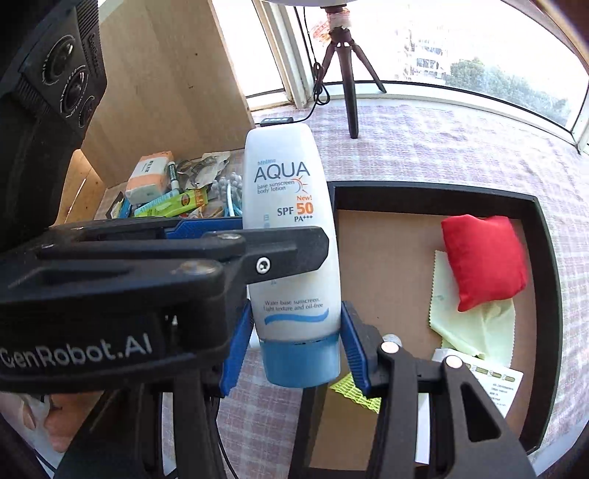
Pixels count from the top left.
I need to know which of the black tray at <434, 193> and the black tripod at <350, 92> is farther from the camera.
The black tripod is the more distant one.
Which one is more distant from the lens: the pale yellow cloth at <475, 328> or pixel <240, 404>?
It's pixel <240, 404>.
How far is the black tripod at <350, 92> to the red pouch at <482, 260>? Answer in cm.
Roughly 29.0 cm in a straight line.
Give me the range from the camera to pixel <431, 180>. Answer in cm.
27.1 cm or so.
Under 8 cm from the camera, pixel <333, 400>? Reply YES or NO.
NO
